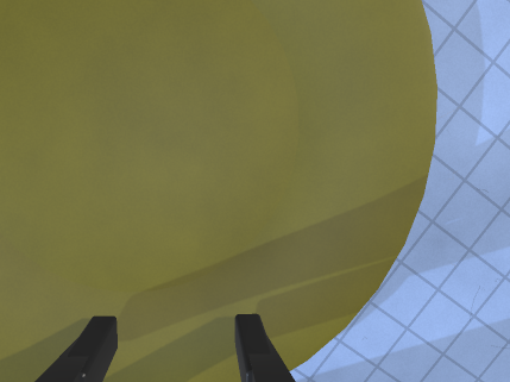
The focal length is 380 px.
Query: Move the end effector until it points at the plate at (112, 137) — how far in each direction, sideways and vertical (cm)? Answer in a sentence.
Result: Lining up the fingers on the plate means moving them 2.5 centimetres to the left and 7.5 centimetres up.
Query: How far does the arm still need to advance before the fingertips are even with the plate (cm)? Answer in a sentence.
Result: Projected onto the approach axis, the distance from the fingertips to the plate comes to 0.9 centimetres.
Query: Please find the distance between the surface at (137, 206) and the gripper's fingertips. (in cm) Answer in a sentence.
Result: Measured at the fingertips, my distance to the surface at (137, 206) is 5.2 centimetres.
